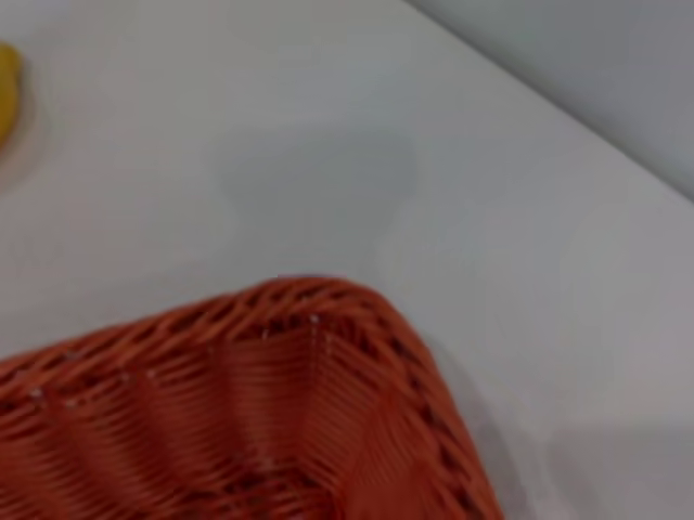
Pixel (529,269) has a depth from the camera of 322 mm.
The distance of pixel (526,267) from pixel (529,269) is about 2 mm.
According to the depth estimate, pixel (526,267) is 322 mm from the camera.
